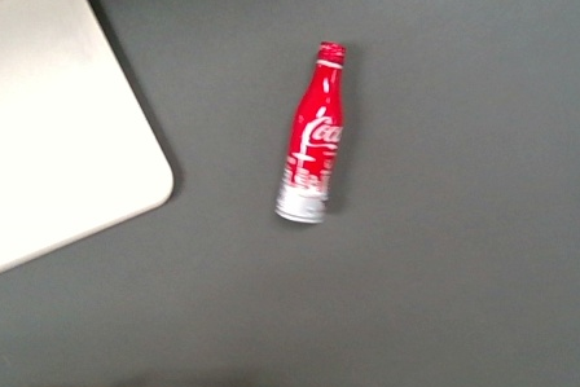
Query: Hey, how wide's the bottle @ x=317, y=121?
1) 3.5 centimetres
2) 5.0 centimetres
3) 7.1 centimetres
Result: 2) 5.0 centimetres
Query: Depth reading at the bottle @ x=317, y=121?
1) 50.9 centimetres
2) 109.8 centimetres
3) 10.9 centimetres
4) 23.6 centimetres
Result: 1) 50.9 centimetres
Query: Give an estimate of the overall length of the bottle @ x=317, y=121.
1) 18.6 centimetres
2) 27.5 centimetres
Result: 1) 18.6 centimetres
